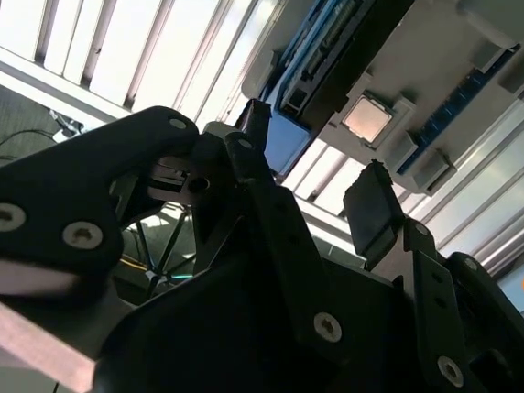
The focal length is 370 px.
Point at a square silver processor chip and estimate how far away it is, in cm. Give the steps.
Position in the image: (366, 118)
Edges: (355, 135), (378, 104)
Size in the image = sqrt((378 - 355)^2 + (135 - 104)^2) = 39 px
Actual size: about 3.2 cm
Depth = focal length * actual size / size in the image = 370 * 3.2 / 39 = 30.4 cm
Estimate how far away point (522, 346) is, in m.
0.090
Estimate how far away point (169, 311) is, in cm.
6.2
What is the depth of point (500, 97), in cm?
31.1
